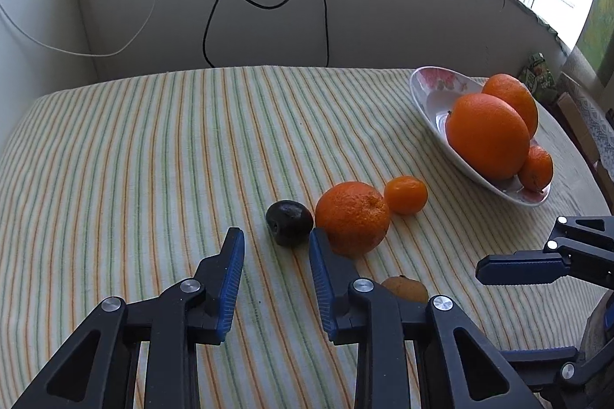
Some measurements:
What is the distance between the camera and the small tangerine seen at <405, 194>? Report lengths in centimetres. A rough figure will do. Answer in JSON.
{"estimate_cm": 15}
Measure the small tangerine seen at <405, 194> to the large tangerine seen at <352, 217>, straight line. Report lengths in centimetres. A rough figure will do. Answer in JSON.
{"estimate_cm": 5}
Please work out how wide the dark plum is. Report lengths in centimetres. A rough figure will do. Answer in JSON.
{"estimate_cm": 2}
Give me the range from the camera to the dark plum. Report lengths in centimetres. A rough figure will do. Answer in JSON.
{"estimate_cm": 13}
Depth to the large tangerine seen at <352, 217>, please. Report lengths in centimetres. A rough figure will do. Answer in JSON.
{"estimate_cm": 12}
